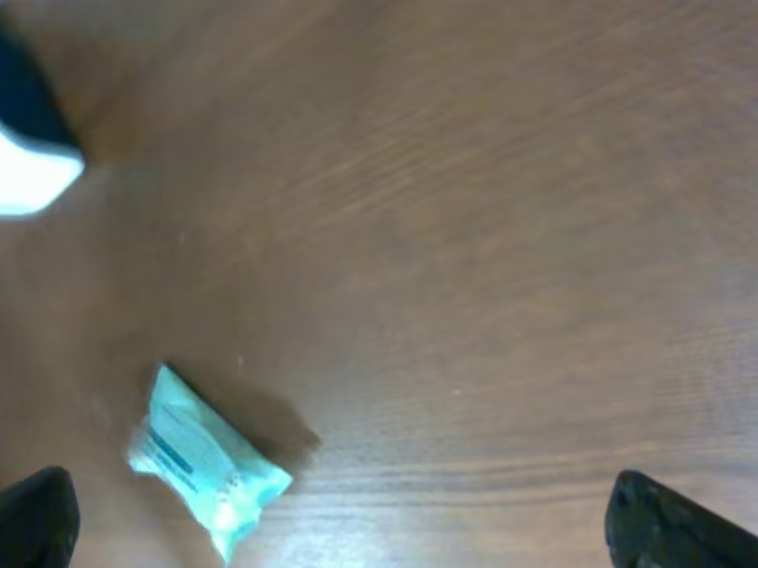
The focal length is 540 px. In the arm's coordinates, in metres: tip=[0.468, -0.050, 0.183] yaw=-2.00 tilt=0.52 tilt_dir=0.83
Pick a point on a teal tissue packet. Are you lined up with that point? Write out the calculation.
Teal tissue packet: pixel (189, 450)
Going straight down, the gripper lands at: (535, 278)
Offset right in the image ≈ -0.204 m
Offset up in the image ≈ -0.137 m
Image right, in the arm's axes = (cos(yaw), sin(yaw)) = (cos(-2.00), sin(-2.00)) = (-0.416, -0.909)
Image up, in the arm's axes = (-sin(yaw), cos(yaw)) = (0.909, -0.416)
Move = offset right · image right + offset up · image up = -0.204 · (-0.416, -0.909) + (-0.137) · (0.909, -0.416) = (-0.040, 0.242) m
Goal = tip + move = (0.468, -0.050) + (-0.040, 0.242) = (0.428, 0.192) m
Distance to move = √((-0.040)² + 0.242²) = 0.245 m
Lined up (within 0.02 m)? 0.245 ≥ 0.02, so no
